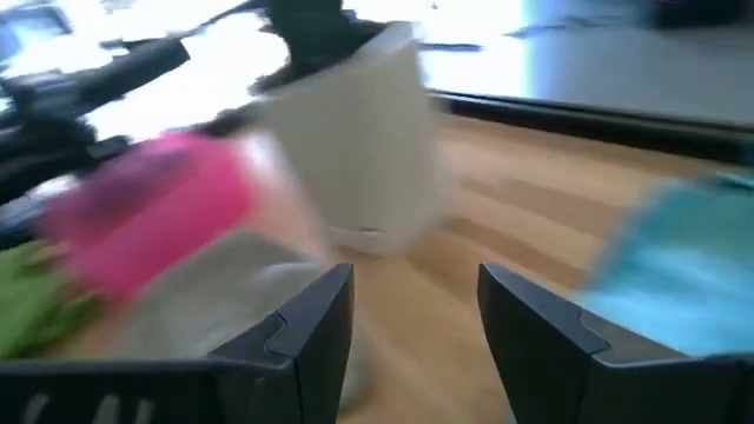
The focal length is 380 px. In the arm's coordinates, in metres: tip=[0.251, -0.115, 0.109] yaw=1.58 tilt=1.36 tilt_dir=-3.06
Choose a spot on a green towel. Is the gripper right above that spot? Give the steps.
Green towel: at (45, 312)
Going straight down, the gripper lands: below the picture
Error right in the picture ≈ -0.368 m
Error up in the picture ≈ 0.159 m
Picture right, in the arm's axes = (cos(yaw), sin(yaw)) = (cos(1.58), sin(1.58)) = (-0.009, 1.000)
Picture up, in the arm's axes = (-sin(yaw), cos(yaw)) = (-1.000, -0.009)
Move = error right * picture right + error up * picture up = -0.368 * (-0.009, 1.000) + 0.159 * (-1.000, -0.009) = (-0.156, -0.369) m
Target = tip + move = (0.251, -0.115) + (-0.156, -0.369) = (0.095, -0.484) m
Length of the move = sqrt((-0.156)^2 + (-0.369)^2) = 0.401 m
Lined up (within 0.02 m)? 0.401 >= 0.02, so no
